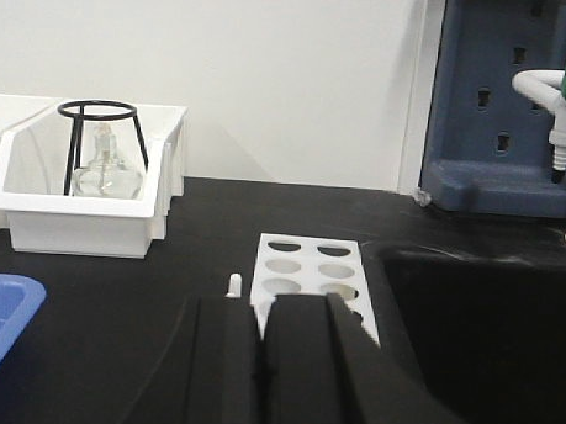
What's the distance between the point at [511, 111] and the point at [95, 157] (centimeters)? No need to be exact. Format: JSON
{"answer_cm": 51}
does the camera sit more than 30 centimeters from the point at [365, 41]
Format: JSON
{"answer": true}
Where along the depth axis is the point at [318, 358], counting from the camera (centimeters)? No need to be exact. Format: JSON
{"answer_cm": 10}
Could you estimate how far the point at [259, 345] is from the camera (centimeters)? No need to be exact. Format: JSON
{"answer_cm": 10}
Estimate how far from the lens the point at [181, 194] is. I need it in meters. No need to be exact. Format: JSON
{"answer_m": 0.78}
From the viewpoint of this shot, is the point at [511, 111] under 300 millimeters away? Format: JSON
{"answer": false}
